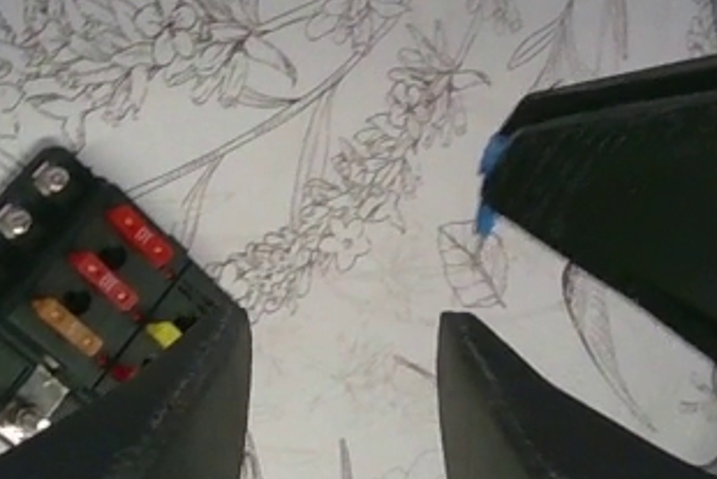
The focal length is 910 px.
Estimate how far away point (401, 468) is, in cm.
34.0
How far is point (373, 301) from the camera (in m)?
0.330
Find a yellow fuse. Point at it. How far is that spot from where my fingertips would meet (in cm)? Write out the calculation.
Where the fingertips would meet: at (310, 327), depth ≈ 15.0 cm
Yellow fuse: at (47, 306), depth ≈ 22.3 cm
Ahead = object depth - fingertip depth = 22.3 - 15.0 = 7.3 cm
Right of the fingertips ≈ -6.8 cm
Down from the fingertips ≈ 0.4 cm
Straight-line distance = √(ahead² + right² + down²) = √(7.3² + (-6.8)² + 0.4²) = 10.0 cm
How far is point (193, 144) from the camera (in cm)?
28.1
